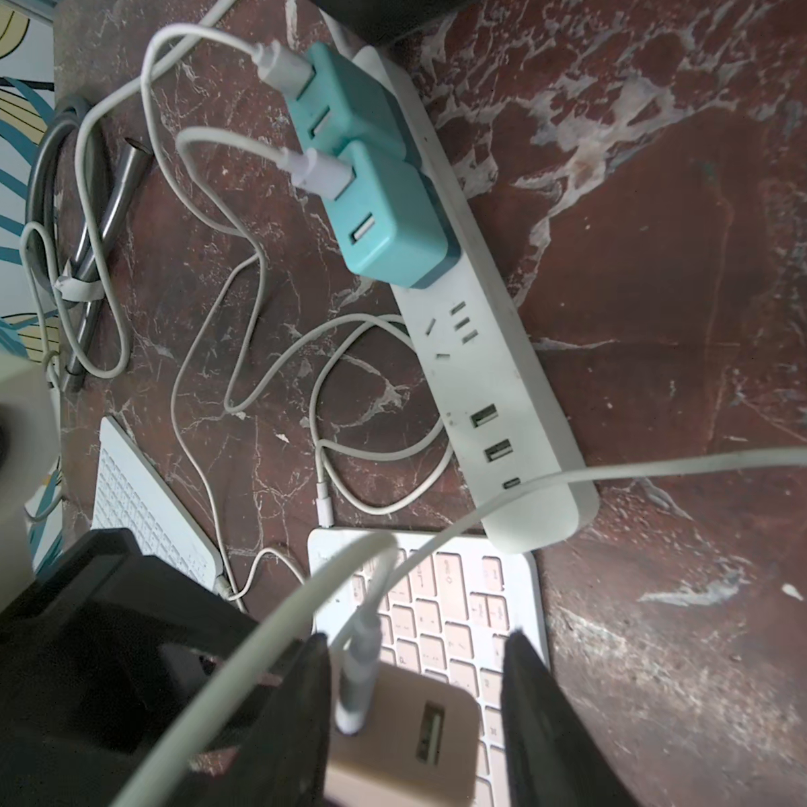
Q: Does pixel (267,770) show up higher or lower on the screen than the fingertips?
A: lower
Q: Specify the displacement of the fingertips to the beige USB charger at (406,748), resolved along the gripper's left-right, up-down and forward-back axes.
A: left by 0.1in; down by 1.1in; back by 0.1in
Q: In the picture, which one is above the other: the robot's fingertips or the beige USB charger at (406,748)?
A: the robot's fingertips
